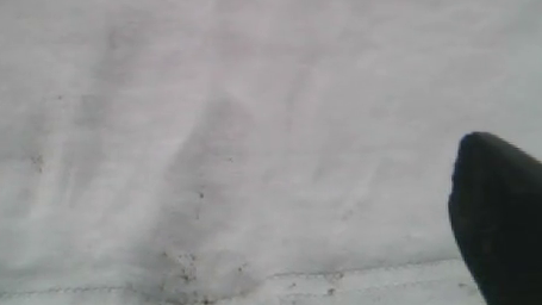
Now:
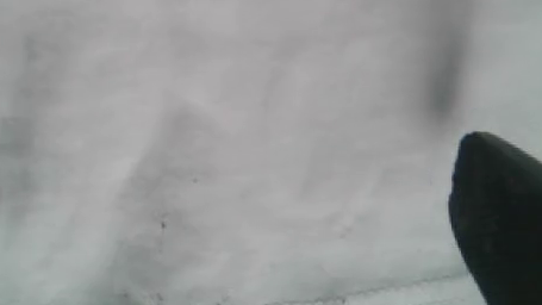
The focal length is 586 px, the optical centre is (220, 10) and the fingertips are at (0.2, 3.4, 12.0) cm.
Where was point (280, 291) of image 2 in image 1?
[289, 263]
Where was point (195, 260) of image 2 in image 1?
[224, 228]
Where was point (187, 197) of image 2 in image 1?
[222, 173]
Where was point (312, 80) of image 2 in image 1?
[331, 80]
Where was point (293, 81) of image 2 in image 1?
[316, 80]
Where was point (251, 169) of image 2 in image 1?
[277, 153]
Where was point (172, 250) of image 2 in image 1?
[206, 218]
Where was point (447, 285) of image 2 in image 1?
[428, 268]
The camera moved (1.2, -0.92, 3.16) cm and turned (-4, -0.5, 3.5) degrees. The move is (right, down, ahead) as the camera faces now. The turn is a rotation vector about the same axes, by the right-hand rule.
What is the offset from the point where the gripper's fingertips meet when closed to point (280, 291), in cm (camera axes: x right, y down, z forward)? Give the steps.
In image 1: (289, 263)
Lens distortion: small
Corrected for the turn = (289, 263) rotated by (4, 0.5, -3.5) degrees = (306, 211)
Disparity in y = 211 - 291 = -80 px
Pixels from centre = 211 - 10 = 201 px
Depth = (focal length * move down - pixels from centre * move ahead) / disparity = (586 * (-0.92) - 201 * 3.16) / (-80) = (-539.12 - 635.16) / (-80) = -1174.28 / (-80) = 14.7 cm
Right of the camera = (x - centre x) * depth / focal length = (280 - 220) * 14.7 / 586 = 1.5 cm
Down from the camera = (y - centre y) * depth / focal length = (291 - 10) * 14.7 / 586 = 7.0 cm
From the fingertips = (right, down, depth) - fingertips = (1.5, 7.0, 14.7) - (0.2, 3.4, 12.0) = (1.3, 3.6, 2.7) cm
Is that point where the fingertips would close? no
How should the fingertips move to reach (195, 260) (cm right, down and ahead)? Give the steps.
In image 1: (224, 228)
Lens distortion: small
Corrected for the turn = (224, 228) rotated by (4, 0.5, -3.5) degrees = (241, 182)
Disparity in y = 182 - 260 = -78 px
Pixels from centre = 182 - 10 = 172 px
Depth = (focal length * move down - pixels from centre * move ahead) / disparity = (586 * (-0.92) - 172 * 3.16) / (-78) = (-539.12 - 543.52) / (-78) = -1082.64 / (-78) = 13.9 cm
Right of the camera = (x - centre x) * depth / focal length = (195 - 220) * 13.9 / 586 = -0.6 cm
Down from the camera = (y - centre y) * depth / focal length = (260 - 10) * 13.9 / 586 = 5.9 cm
From the fingertips = (right, down, depth) - fingertips = (-0.6, 5.9, 13.9) - (0.2, 3.4, 12.0) = (-0.8, 2.5, 1.9) cm
Is that point where the fingertips would close? no
